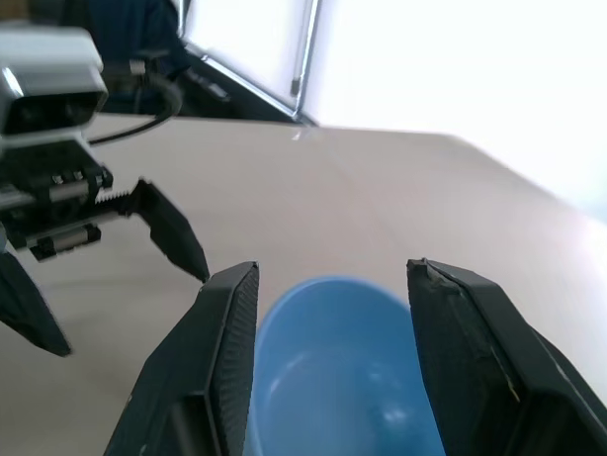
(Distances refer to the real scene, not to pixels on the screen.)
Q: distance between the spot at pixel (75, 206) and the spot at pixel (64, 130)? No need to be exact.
0.04 metres
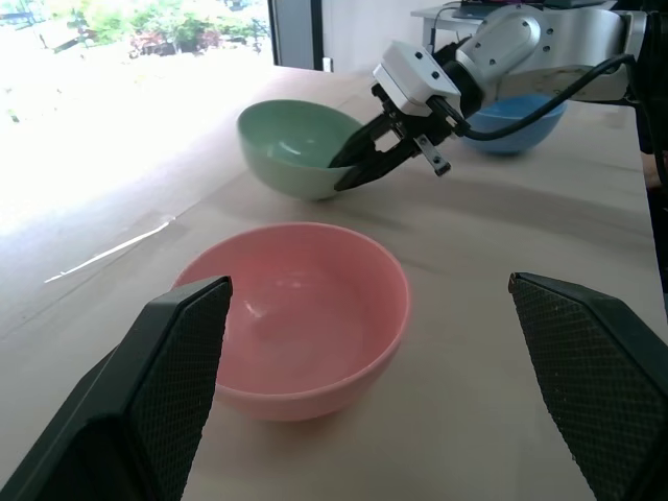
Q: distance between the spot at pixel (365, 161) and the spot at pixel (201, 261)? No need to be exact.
0.17 metres
